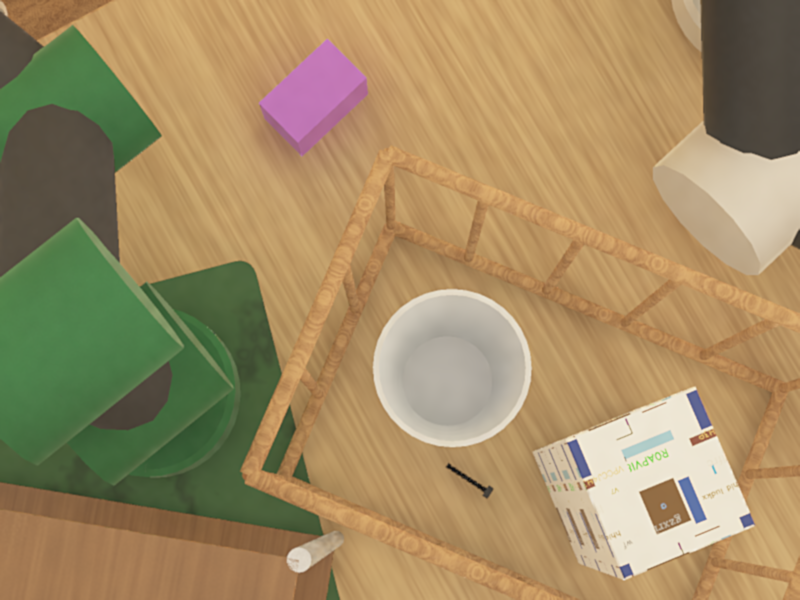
farthest of the bolt near [470, 480] and point [310, 344]	bolt near [470, 480]
real distance the bolt near [470, 480] to the box near [644, 487] (mm)	193
depth reading for the cup near [452, 368] (mm)	888
point [181, 84] depth (from camera) (mm)	919
lens-to-box near [644, 487] distance (mm)	700
